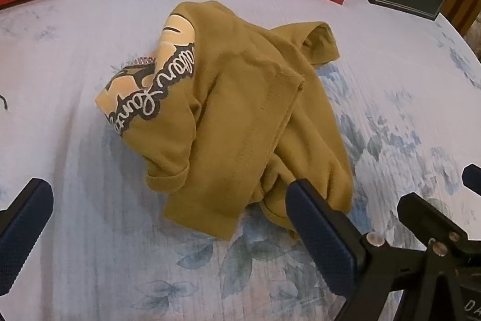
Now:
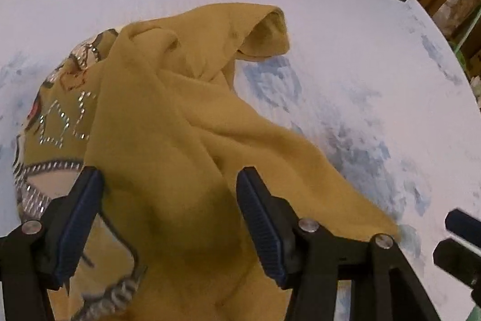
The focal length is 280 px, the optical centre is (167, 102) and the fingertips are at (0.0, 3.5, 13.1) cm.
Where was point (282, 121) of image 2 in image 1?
[335, 110]
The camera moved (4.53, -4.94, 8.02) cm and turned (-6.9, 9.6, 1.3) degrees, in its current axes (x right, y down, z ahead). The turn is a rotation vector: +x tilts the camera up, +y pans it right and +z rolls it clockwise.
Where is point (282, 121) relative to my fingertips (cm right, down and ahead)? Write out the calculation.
Match in image 1: (335, 110)
Lens distortion: noticeable, but triangulation still works here
Corrected for the turn = (335, 110) rotated by (6.9, -9.6, -1.3) degrees = (277, 74)
Shift in y = 74 - 121 = -47 px
Pixels from centre = 74 - 102 = -28 px
Depth = (focal length × move down - pixels from centre × move ahead) / shift = (280 × (-4.94) - (-28) × 8.02) / (-47) = (-1383.2 - (-224.56)) / (-47) = -1158.64 / (-47) = 24.7 cm
Right of the camera ≈ 10.8 cm
Down from the camera ≈ 1.8 cm
From the fingertips = (right, down, depth) - fingertips = (10.8, 1.8, 24.7) - (0.0, 3.5, 13.1) = (10.8, -1.7, 11.6) cm
Would closing now pinch that exact spot? no
